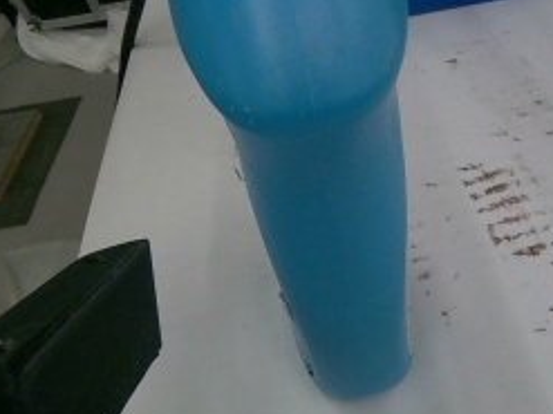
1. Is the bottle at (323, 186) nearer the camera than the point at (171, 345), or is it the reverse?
The bottle at (323, 186).
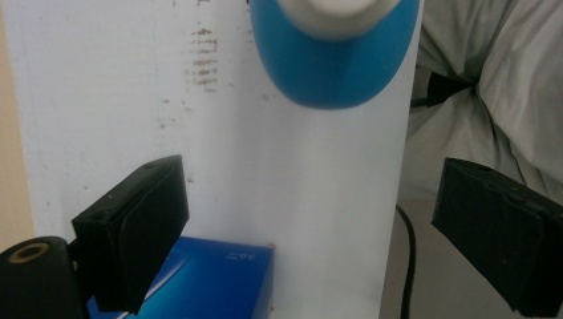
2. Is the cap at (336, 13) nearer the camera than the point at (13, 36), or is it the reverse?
The cap at (336, 13).
